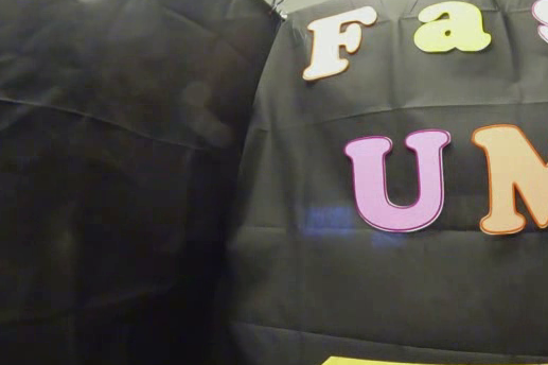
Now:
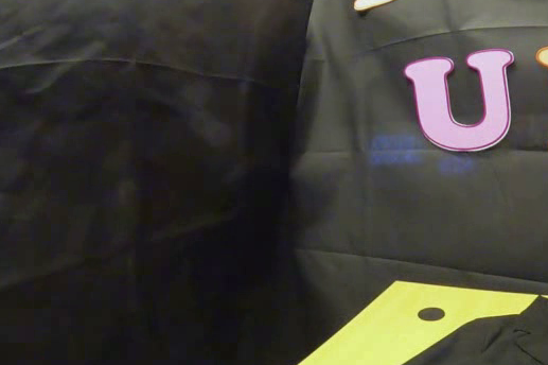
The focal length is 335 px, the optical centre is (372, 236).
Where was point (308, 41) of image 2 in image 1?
[255, 109]
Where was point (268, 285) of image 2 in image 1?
[202, 356]
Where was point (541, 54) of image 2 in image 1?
[476, 135]
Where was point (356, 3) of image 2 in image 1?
[305, 72]
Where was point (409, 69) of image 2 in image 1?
[349, 147]
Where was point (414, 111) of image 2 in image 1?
[352, 191]
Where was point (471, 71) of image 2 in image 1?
[408, 152]
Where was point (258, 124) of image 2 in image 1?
[198, 193]
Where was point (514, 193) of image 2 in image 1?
[444, 270]
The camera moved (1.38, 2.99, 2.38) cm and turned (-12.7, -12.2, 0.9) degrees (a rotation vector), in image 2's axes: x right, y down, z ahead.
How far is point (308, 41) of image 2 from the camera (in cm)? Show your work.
Same point in image 1: (255, 109)
Lens distortion: too large to triangulate
Depth ~ 96.5 cm
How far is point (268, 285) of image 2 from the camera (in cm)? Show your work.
Same point in image 1: (202, 356)
Lens distortion: too large to triangulate
Depth ~ 92.6 cm
